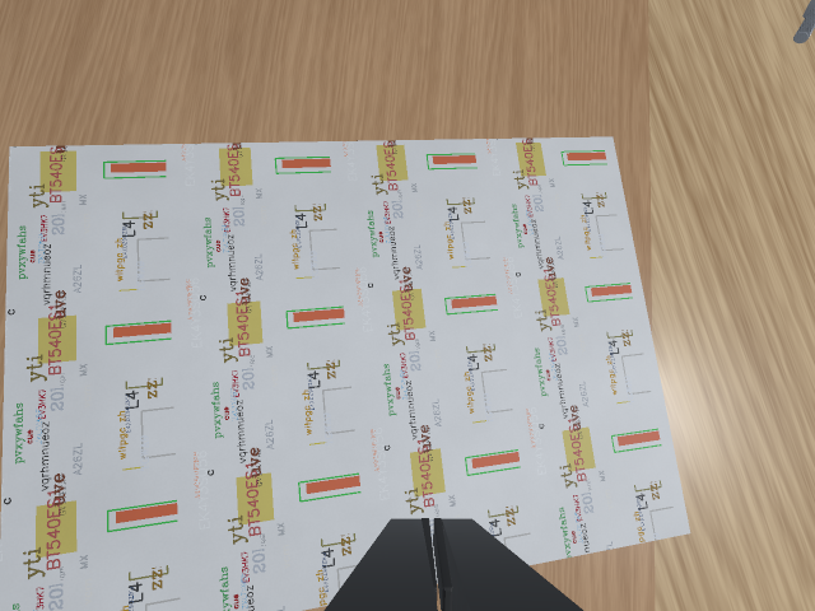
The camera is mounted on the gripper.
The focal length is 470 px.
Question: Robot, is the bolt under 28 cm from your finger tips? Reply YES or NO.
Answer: NO

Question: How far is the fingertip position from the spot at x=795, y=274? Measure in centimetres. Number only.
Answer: 27.4

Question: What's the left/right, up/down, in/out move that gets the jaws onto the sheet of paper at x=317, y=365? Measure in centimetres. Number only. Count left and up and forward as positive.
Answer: [4.4, 1.1, 10.2]

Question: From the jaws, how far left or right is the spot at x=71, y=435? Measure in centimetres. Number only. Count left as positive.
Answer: 14.1

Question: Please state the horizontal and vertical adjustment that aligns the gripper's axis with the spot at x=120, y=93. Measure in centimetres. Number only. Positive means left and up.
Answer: [13.7, 13.5]

